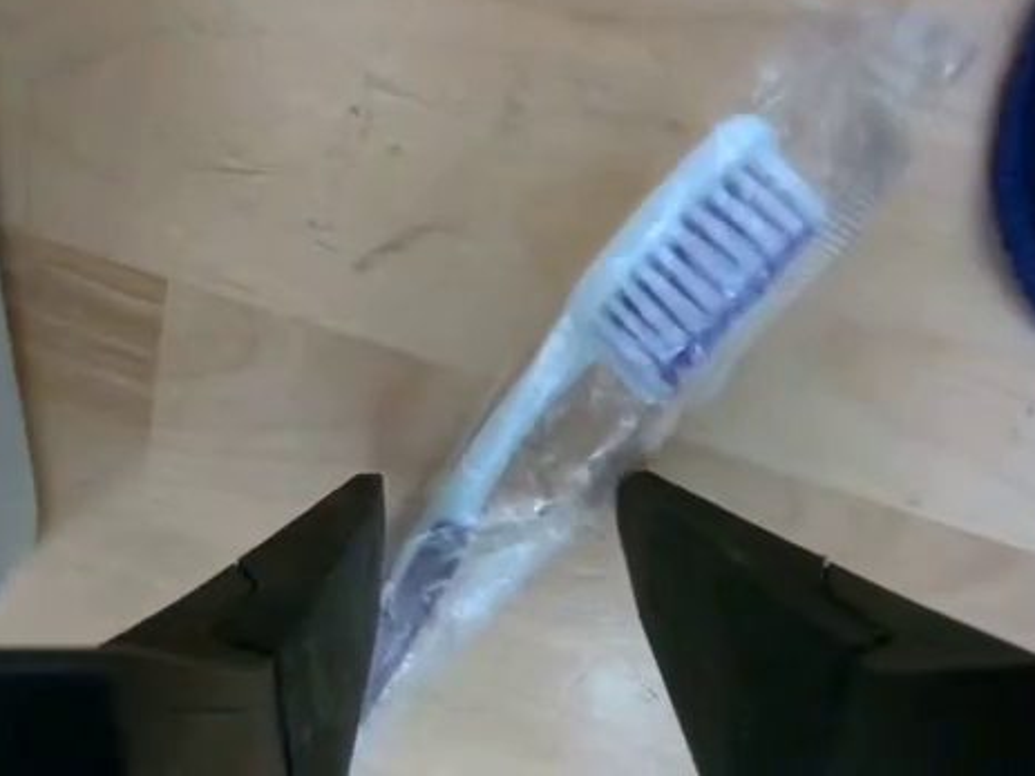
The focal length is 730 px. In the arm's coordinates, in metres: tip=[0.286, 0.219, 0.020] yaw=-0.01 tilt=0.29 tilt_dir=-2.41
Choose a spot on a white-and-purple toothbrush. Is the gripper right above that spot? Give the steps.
White-and-purple toothbrush: at (696, 273)
Going straight down, the gripper lands at: (505, 478)
Offset right in the image ≈ 0.023 m
Offset up in the image ≈ 0.035 m
Image right, in the arm's axes = (cos(yaw), sin(yaw)) = (cos(-0.01), sin(-0.01)) = (1.000, -0.010)
Image up, in the arm's axes = (-sin(yaw), cos(yaw)) = (0.010, 1.000)
Move = offset right · image right + offset up · image up = 0.023 · (1.000, -0.010) + 0.035 · (0.010, 1.000) = (0.023, 0.035) m
Target = tip + move = (0.286, 0.219) + (0.023, 0.035) = (0.309, 0.254) m
Length of the move = √(0.023² + 0.035²) = 0.042 m
Lined up (within 0.02 m)? 0.042 ≥ 0.02, so no
